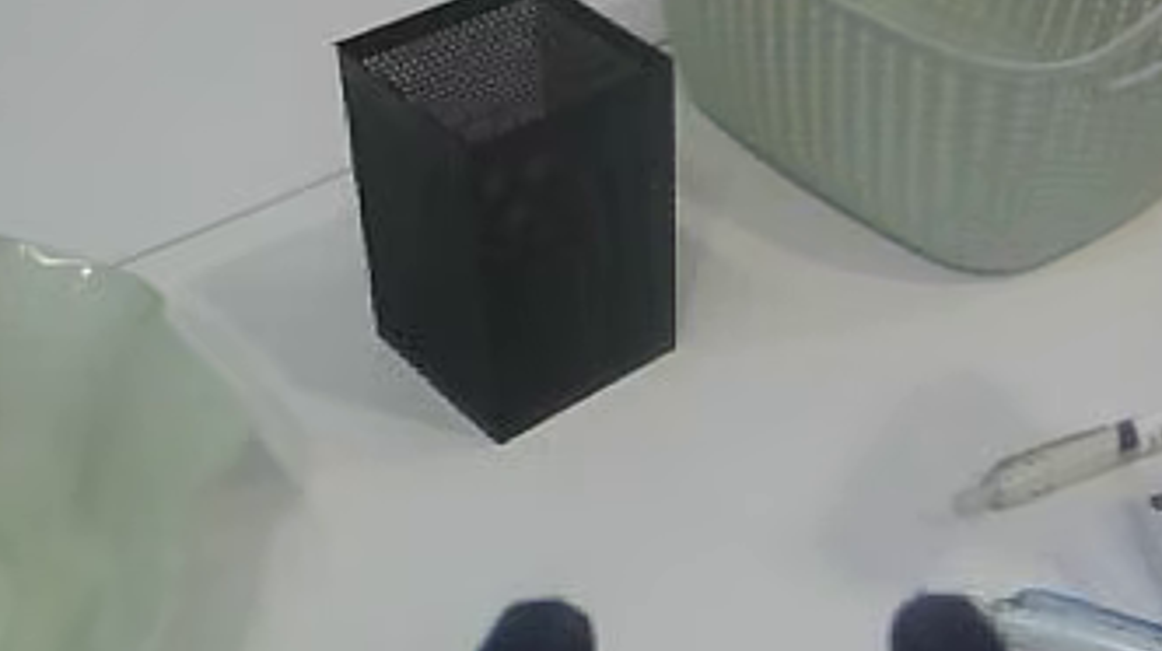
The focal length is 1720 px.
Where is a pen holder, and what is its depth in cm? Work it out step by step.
Location: (519, 288)
Edge pixels: (365, 227), (671, 186)
Size in pixels = sqrt((671 - 365)^2 + (227 - 186)^2) = 309 px
Real size: about 9.5 cm
Depth = focal length * real size / size in pixels = 1720 * 9.5 / 309 = 52.9 cm
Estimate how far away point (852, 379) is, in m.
0.546
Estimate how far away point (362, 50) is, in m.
0.503
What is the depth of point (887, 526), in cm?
49.5
